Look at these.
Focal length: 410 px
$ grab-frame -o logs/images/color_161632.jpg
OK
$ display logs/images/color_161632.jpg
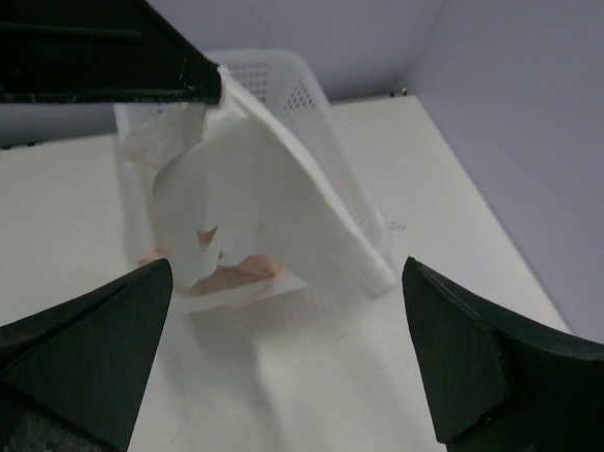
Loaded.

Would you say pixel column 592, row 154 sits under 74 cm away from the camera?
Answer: yep
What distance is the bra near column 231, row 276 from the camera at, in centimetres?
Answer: ~39.3 cm
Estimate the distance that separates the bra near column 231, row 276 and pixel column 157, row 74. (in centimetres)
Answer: ~25.8 cm
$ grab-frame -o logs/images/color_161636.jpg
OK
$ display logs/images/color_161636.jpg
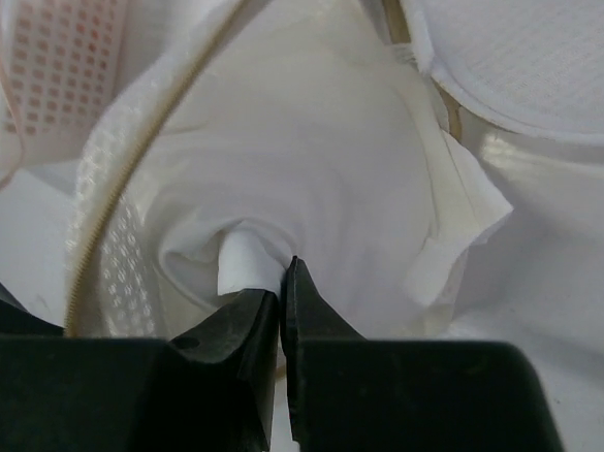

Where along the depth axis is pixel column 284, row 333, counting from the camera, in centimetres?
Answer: ~8.1 cm
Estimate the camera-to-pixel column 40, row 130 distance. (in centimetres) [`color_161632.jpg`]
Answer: ~56.6 cm
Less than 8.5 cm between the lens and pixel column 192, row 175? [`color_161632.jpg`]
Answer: nope
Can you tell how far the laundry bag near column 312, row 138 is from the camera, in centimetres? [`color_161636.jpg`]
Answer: ~20.3 cm
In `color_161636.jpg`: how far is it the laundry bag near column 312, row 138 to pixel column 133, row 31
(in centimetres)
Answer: ~23.9 cm
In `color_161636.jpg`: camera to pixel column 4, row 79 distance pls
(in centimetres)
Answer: ~25.9 cm
